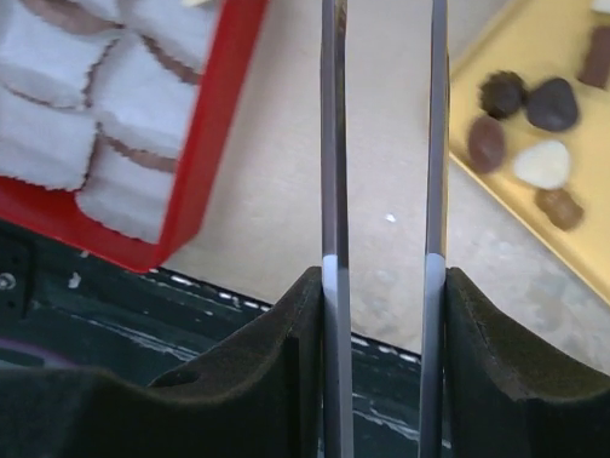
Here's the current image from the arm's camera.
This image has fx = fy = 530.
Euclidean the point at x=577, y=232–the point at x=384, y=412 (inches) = 8.0
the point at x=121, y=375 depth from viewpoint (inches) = 17.9
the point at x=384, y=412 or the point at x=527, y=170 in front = point at x=527, y=170
